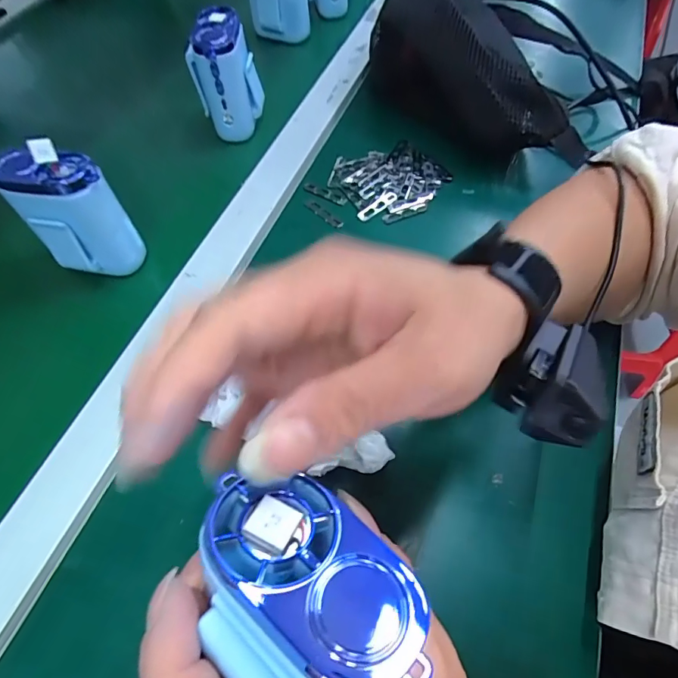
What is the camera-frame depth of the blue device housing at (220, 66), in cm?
40.2
